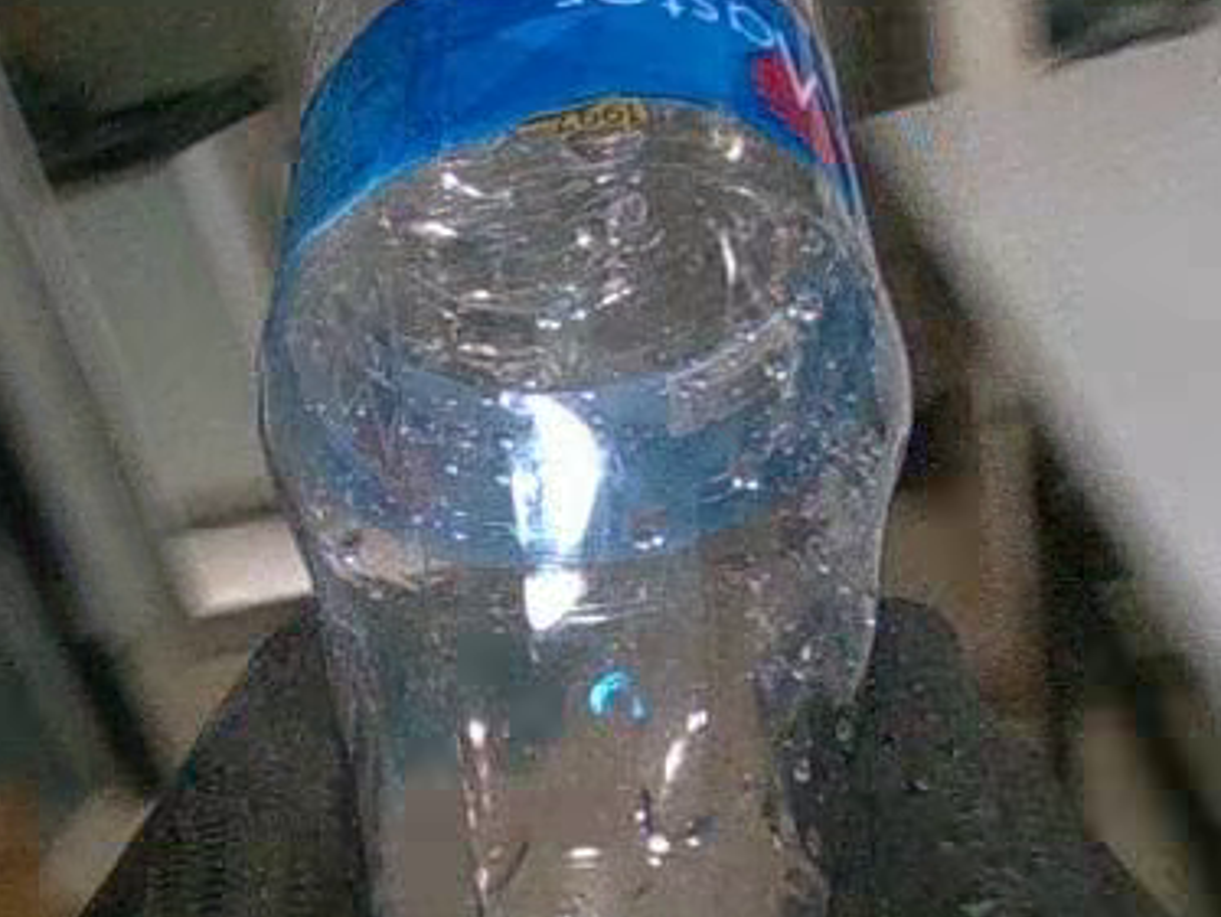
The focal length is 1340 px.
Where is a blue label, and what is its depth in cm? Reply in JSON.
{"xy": [546, 27], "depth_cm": 8.6}
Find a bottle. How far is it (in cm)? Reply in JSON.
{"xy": [582, 370], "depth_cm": 7.8}
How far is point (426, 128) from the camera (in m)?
0.085
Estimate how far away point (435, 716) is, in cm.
7.3
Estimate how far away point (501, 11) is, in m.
0.088
